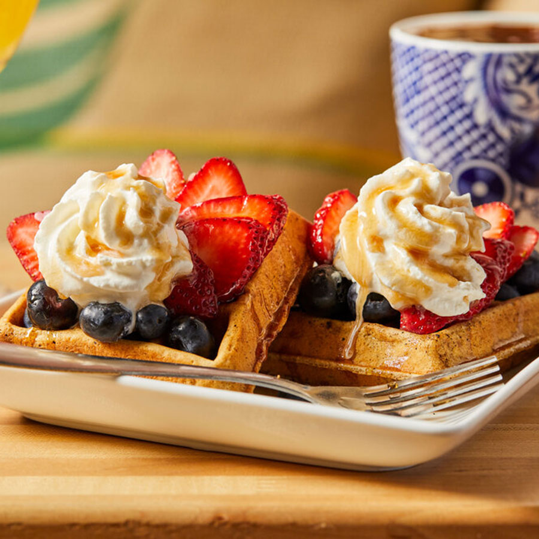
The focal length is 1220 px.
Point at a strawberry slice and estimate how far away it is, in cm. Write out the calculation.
Location: (243, 209)
Edge pixels: (184, 209), (286, 215)
Size in the image = √((286 − 184)² + (215 − 209)²) = 102 px
True size ≈ 3.3 cm
Depth = focal length × true size / size in the image = 1220 × 3.3 / 102 = 39.5 cm
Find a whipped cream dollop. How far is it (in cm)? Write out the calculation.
Location: (414, 240)
Edge pixels: (366, 182), (469, 307)
Size in the image = √((469 − 366)² + (307 − 182)²) = 162 px
True size ≈ 5.0 cm
Depth = focal length × true size / size in the image = 1220 × 5.0 / 162 = 37.7 cm
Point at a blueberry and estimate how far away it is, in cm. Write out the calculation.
Location: (324, 293)
Edge pixels: (312, 268), (338, 318)
Size in the image = √((338 − 312)² + (318 − 268)²) = 56 px
True size ≈ 1.8 cm
Depth = focal length × true size / size in the image = 1220 × 1.8 / 56 = 39.2 cm
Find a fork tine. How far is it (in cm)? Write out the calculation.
Location: (429, 387)
Edge pixels: (366, 403), (499, 369)
Size in the image = √((499 − 366)² + (403 − 369)²) = 137 px
True size ≈ 4.0 cm
Depth = focal length × true size / size in the image = 1220 × 4.0 / 137 = 35.6 cm
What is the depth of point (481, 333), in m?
0.386
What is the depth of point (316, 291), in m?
0.391
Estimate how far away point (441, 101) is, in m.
0.529
